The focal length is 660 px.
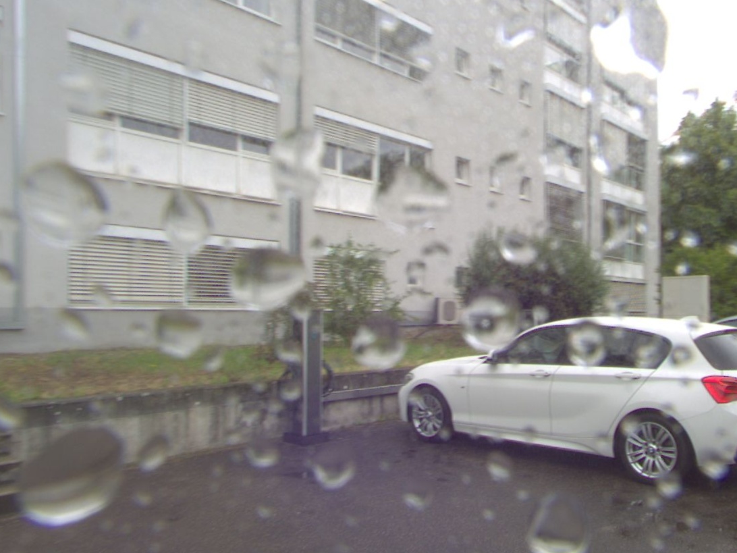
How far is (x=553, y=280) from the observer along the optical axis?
13.6 m

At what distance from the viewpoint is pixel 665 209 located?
1412 inches

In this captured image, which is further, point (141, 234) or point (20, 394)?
point (141, 234)

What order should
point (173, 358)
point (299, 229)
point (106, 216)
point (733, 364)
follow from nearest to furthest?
point (733, 364) < point (173, 358) < point (106, 216) < point (299, 229)

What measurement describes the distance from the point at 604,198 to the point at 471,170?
28.5 feet

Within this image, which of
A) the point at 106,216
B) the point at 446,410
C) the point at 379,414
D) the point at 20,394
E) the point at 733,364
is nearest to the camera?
the point at 733,364

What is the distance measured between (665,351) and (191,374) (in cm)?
546

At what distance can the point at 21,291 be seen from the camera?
36.3ft

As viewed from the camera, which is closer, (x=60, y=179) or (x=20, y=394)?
(x=20, y=394)

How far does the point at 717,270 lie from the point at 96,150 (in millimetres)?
19999

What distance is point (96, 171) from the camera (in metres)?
12.2

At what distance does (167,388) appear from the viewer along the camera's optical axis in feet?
22.8

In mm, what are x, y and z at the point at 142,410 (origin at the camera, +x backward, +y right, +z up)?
(-6622, -2165, -1257)

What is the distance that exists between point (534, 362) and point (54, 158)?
8.80 m

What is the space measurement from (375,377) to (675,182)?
1367 inches

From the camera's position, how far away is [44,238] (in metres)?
11.4

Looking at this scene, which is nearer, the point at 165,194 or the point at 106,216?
the point at 106,216

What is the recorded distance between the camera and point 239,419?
7379 mm

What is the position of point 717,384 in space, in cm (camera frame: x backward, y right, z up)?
(-526, 293, -87)

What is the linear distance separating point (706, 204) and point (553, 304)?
90.6ft

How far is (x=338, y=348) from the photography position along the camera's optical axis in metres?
12.5

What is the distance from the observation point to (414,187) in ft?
64.3

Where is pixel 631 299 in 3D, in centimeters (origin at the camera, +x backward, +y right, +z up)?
(-2723, 1121, -92)
